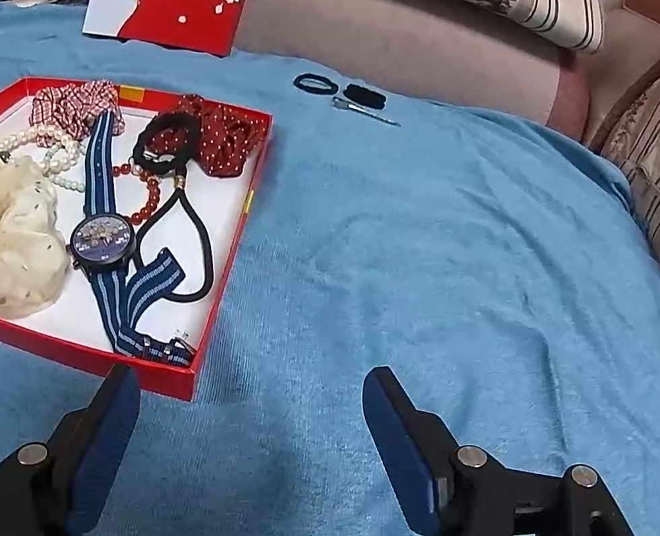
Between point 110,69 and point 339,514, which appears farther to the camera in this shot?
point 110,69

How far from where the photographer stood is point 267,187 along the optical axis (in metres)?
0.319

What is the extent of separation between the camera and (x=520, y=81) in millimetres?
594

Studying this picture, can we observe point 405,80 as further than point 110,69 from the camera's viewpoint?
Yes

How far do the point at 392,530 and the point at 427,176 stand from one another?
323mm

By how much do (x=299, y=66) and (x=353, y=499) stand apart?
0.550 m

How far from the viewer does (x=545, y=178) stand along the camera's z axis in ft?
1.636

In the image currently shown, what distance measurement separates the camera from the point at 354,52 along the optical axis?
59.0 centimetres

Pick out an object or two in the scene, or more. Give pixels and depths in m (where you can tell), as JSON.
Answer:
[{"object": "red dotted scrunchie", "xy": [228, 135], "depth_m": 0.309}, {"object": "shallow red box", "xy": [151, 375], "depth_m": 0.166}, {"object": "black clip", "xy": [363, 95], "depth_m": 0.495}, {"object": "checked red scrunchie", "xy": [73, 105], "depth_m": 0.271}, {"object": "black hair tie", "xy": [316, 83]}, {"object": "blue-strapped watch", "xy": [104, 240], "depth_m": 0.212}]

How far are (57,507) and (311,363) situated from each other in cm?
17.2

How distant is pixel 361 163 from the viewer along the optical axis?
38.2 centimetres

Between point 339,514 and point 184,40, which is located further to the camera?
point 184,40

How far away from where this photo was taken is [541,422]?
0.231 metres

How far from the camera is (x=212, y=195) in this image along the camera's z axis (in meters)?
0.289

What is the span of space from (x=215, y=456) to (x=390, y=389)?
0.107 meters

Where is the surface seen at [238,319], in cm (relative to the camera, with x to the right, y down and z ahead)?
(-5.0, 2.9, 22.7)

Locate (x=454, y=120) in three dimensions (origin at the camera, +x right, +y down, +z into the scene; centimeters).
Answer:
(18.5, -20.7, 55.0)

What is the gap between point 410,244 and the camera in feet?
1.061
